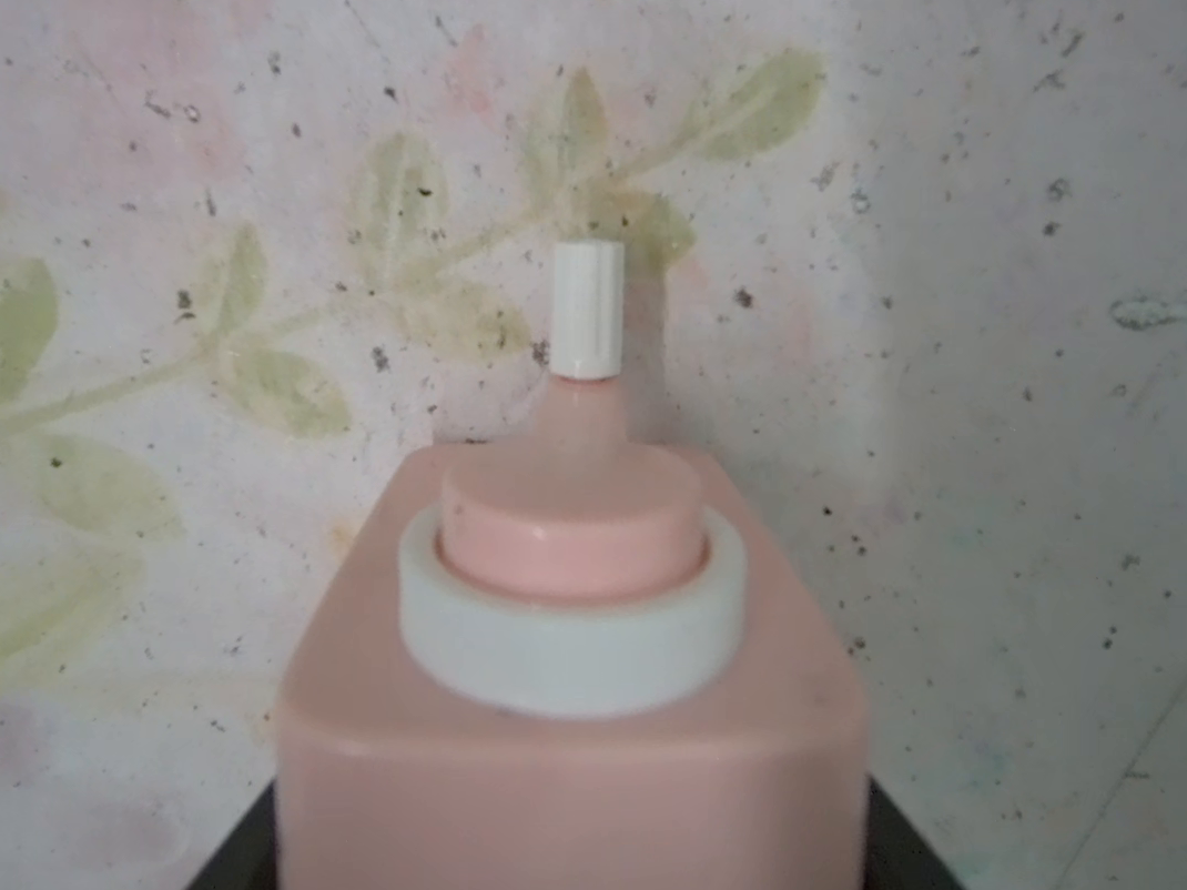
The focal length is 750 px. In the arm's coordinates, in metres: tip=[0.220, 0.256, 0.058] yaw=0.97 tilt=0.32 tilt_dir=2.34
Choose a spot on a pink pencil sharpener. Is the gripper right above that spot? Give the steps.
Pink pencil sharpener: pixel (574, 798)
Spot straight below the gripper: (544, 590)
Error right in the picture ≈ -0.001 m
Error up in the picture ≈ 0.020 m (measured parallel to the ground, though from here the point appears below the landing spot)
Picture right, in the arm's axes = (cos(yaw), sin(yaw)) = (cos(0.97), sin(0.97)) = (0.565, 0.825)
Picture up, in the arm's axes = (-sin(yaw), cos(yaw)) = (-0.825, 0.565)
Move = error right × picture right + error up × picture up = -0.001 × (0.565, 0.825) + 0.020 × (-0.825, 0.565) = (-0.017, 0.010) m
Goal = tip + move = (0.220, 0.256) + (-0.017, 0.010) = (0.203, 0.266) m
Distance to move = √((-0.017)² + 0.010²) = 0.01972 m
Lined up (within 0.02 m)? 0.01972 < 0.02, so yes
